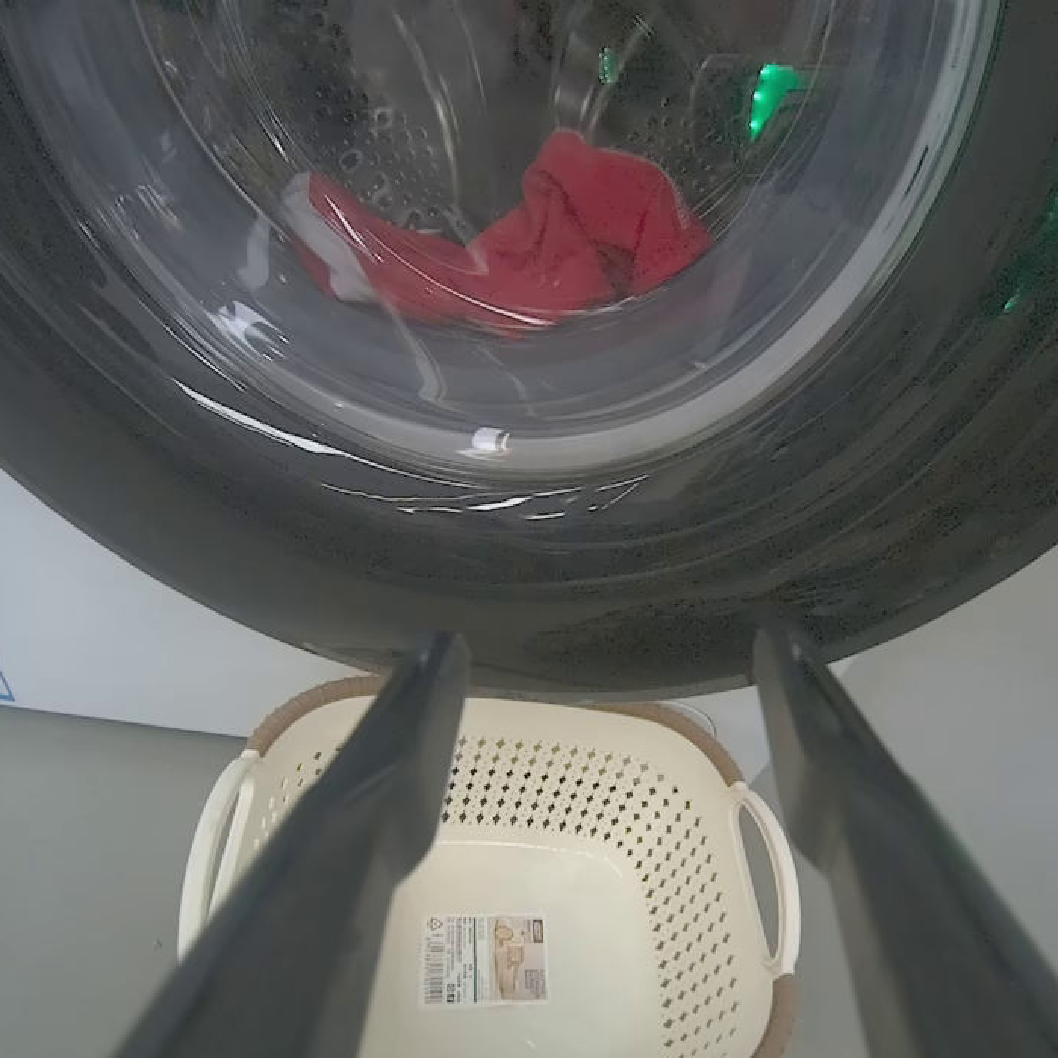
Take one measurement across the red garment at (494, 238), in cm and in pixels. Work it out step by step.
True size ≈ 17.9 cm
Endpoints: (311, 271), (684, 205)
Apparent size = sqrt((684 - 311)^2 + (271 - 205)^2) = 379 px
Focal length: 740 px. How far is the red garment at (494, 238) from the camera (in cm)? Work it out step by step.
Depth = focal length * true size / apparent size = 740 * 17.9 / 379 = 34.9 cm
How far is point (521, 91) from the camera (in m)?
0.333
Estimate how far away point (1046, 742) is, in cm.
74.3
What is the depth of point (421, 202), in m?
0.355
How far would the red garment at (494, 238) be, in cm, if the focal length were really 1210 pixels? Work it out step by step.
Depth = focal length * true size / apparent size = 1210 * 17.9 / 379 = 57.1 cm
